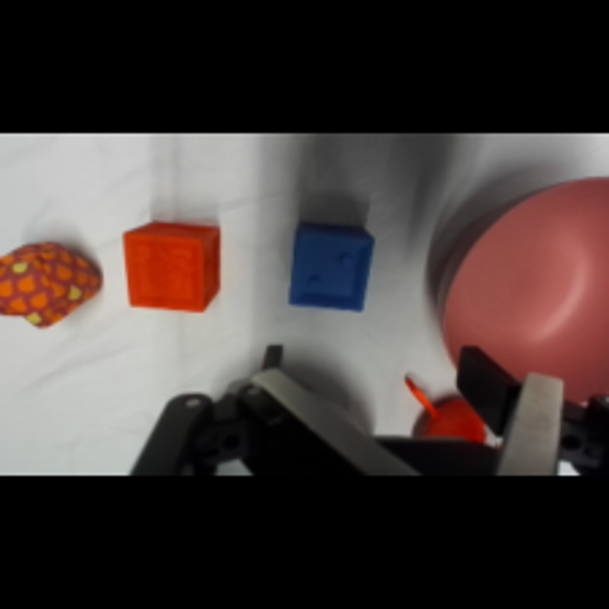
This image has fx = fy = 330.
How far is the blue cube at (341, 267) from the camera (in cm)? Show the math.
True size ≈ 5.3 cm
Edges: (295, 262), (368, 270)
Size in pixels = √((368 − 295)² + (270 − 262)²) = 73 px
Distance = focal length × true size ÷ size in pixels = 330 × 5.3 ÷ 73 = 24.0 cm
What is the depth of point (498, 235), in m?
0.27
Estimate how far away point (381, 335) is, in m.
0.31
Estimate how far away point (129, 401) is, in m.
0.34
